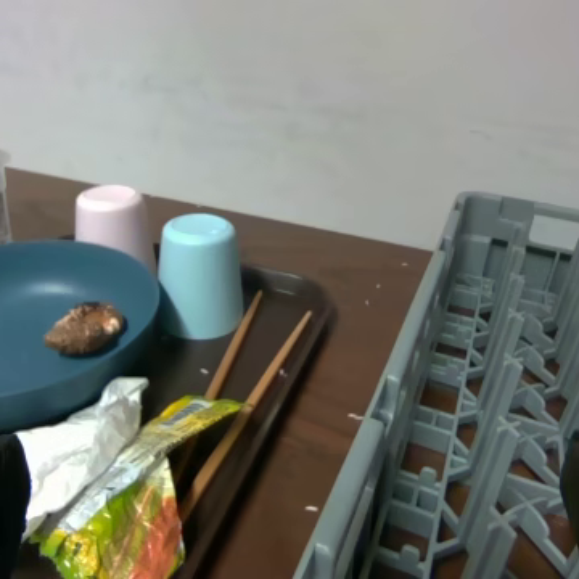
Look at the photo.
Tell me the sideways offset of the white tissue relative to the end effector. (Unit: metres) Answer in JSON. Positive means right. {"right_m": -0.116}
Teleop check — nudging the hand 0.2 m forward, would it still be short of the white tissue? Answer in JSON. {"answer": false}
